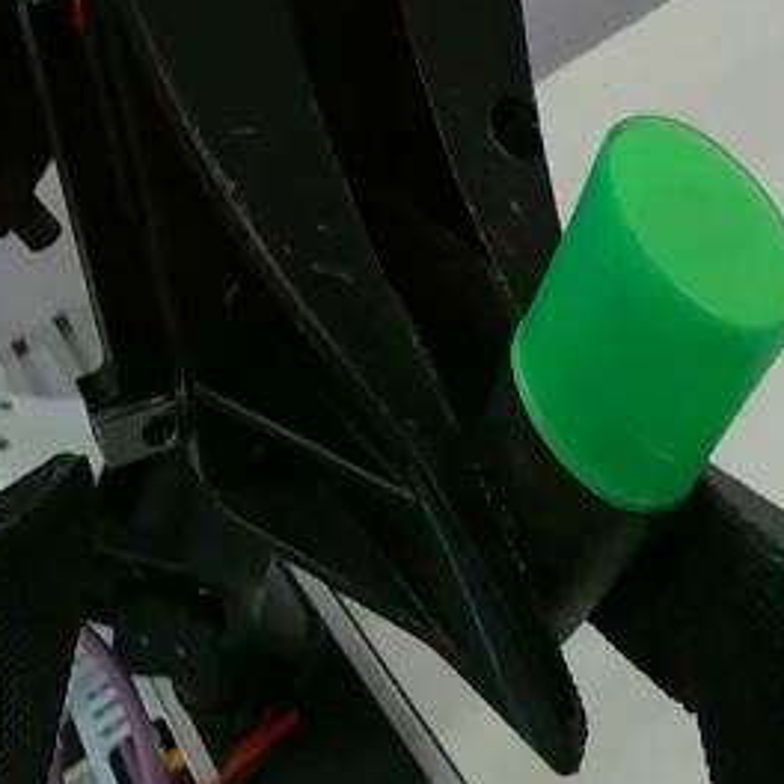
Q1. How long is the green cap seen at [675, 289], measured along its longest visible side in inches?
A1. 1.3 inches

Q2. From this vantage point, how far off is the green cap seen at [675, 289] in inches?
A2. 3.9 inches

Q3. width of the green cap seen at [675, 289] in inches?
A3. 0.9 inches

